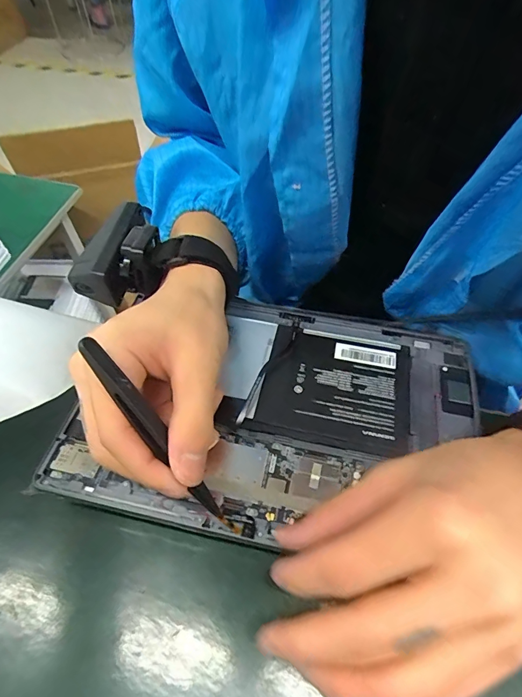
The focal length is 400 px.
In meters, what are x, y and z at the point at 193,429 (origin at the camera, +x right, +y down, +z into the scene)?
(-0.033, 0.040, 0.197)

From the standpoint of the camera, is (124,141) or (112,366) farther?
(124,141)

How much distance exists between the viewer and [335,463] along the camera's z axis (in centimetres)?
24.5

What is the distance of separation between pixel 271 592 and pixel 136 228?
238 millimetres

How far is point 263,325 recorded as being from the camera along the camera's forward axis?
309mm

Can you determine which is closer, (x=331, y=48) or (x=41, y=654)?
(x=331, y=48)

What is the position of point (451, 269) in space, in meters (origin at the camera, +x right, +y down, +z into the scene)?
(0.127, -0.053, 0.269)

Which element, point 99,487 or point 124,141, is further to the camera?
point 124,141

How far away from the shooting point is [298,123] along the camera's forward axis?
0.22 meters

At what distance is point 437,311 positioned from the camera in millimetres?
307

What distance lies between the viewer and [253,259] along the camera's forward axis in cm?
31.8

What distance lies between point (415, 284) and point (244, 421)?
158mm

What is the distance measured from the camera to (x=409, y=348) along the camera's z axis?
0.30 metres

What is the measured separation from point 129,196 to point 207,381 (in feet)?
3.14

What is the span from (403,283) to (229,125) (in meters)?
0.17

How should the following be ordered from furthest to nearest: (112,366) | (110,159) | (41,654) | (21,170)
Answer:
(110,159) → (21,170) → (41,654) → (112,366)

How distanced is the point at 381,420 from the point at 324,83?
194mm

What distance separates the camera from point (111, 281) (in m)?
0.26

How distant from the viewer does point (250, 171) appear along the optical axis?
10.31 inches

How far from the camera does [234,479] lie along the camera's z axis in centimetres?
23.9

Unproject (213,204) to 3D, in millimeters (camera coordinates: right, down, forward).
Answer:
(-37, -112, 313)

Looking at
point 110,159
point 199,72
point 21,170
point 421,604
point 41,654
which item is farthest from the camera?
point 110,159

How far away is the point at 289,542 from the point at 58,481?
13.8 centimetres
